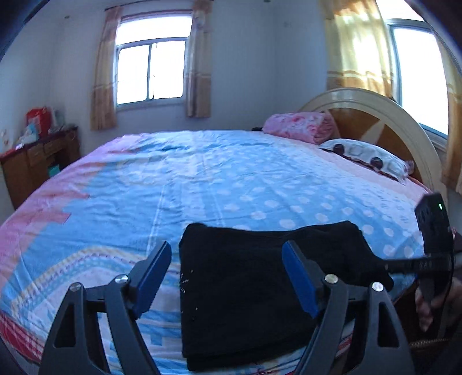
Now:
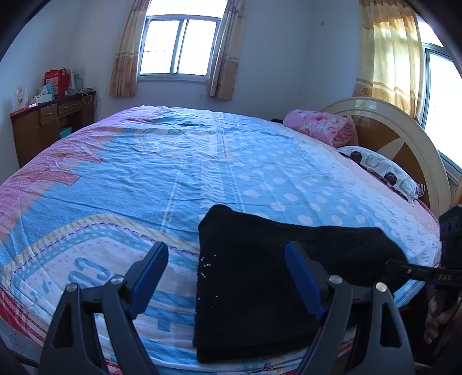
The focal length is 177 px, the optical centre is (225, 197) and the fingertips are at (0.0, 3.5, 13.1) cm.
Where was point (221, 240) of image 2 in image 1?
[199, 256]
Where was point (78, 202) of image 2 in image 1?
[71, 238]
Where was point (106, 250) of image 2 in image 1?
[100, 278]
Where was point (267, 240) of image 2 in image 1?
[243, 250]
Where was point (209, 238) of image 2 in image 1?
[187, 256]
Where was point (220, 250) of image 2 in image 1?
[198, 265]
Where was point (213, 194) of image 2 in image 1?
[194, 214]
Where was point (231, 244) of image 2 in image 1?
[209, 259]
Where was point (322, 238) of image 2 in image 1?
[302, 239]
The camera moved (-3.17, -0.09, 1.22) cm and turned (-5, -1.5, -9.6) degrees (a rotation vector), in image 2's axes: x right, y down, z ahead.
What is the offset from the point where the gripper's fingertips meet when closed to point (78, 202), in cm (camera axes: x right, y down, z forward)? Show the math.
Same point in image 1: (71, 238)
Lens distortion: too large to triangulate
Estimated depth ≈ 21.7 cm
Right of the camera ≈ -24.2 cm
Down from the camera ≈ 0.8 cm
From the fingertips = (right, down, depth) - fingertips = (-24.2, 0.8, 21.7) - (0.0, 3.5, 13.1) = (-24.2, -2.7, 8.6) cm
Between the fingers? no
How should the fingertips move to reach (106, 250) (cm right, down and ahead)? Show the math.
Same point in image 1: (100, 278)
Lens distortion: too large to triangulate
Estimated depth ≈ 17.0 cm
Right of the camera ≈ -14.2 cm
Down from the camera ≈ 6.4 cm
From the fingertips = (right, down, depth) - fingertips = (-14.2, 6.4, 17.0) - (0.0, 3.5, 13.1) = (-14.2, 2.9, 3.9) cm
Between the fingers? no
